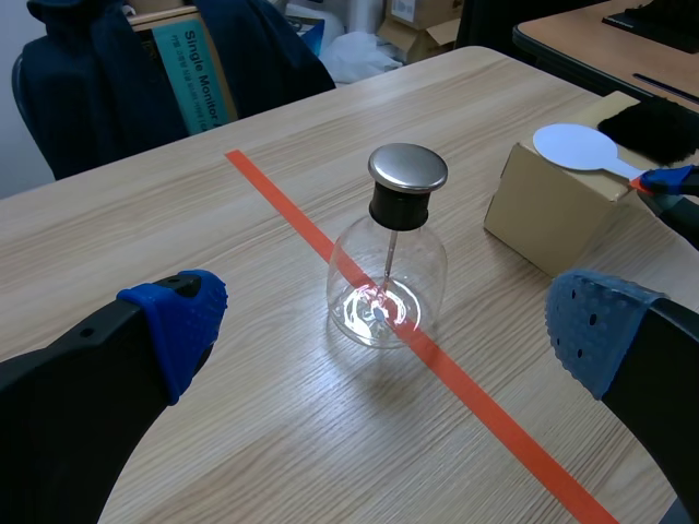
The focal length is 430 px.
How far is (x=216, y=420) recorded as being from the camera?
0.311 m

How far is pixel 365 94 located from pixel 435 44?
68.19 inches

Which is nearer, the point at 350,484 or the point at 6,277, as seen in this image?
the point at 350,484

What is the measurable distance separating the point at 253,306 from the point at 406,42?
2123mm

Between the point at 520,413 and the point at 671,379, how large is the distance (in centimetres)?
26.8

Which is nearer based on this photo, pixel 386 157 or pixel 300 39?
pixel 386 157

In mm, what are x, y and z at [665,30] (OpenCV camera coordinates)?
(600, -465, 817)

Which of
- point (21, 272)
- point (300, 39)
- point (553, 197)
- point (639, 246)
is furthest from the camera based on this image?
point (300, 39)

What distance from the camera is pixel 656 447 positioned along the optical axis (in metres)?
0.083

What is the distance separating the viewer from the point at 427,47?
211.6 cm

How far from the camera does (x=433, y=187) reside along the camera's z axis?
0.827 feet

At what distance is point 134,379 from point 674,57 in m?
0.995

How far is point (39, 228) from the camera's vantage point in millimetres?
436

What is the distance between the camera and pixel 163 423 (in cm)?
30.8

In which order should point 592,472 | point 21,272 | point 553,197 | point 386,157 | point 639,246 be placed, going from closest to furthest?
point 386,157 → point 592,472 → point 553,197 → point 21,272 → point 639,246

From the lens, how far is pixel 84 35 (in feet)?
1.764

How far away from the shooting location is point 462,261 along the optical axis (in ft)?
1.388

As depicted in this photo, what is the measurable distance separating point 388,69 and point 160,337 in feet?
7.345

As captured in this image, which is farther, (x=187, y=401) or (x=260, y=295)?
(x=260, y=295)

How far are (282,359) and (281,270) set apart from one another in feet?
0.316

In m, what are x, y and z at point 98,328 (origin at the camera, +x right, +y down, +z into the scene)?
(-0.046, 0.010, 0.076)

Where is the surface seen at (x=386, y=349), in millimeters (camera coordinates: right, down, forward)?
(27, 64, 354)

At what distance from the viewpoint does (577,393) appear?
1.095 feet
